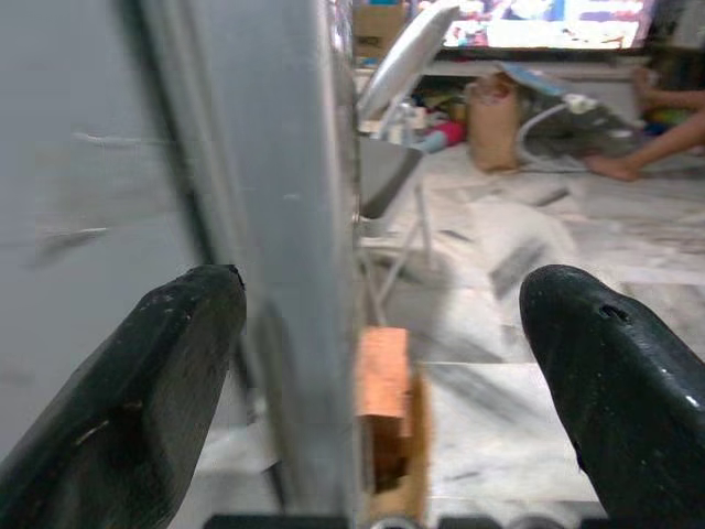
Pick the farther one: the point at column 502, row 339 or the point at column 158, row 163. point at column 502, row 339
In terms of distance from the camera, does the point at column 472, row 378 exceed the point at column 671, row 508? yes
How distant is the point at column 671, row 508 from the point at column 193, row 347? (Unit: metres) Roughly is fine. 0.07
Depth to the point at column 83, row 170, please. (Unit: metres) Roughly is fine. 0.11
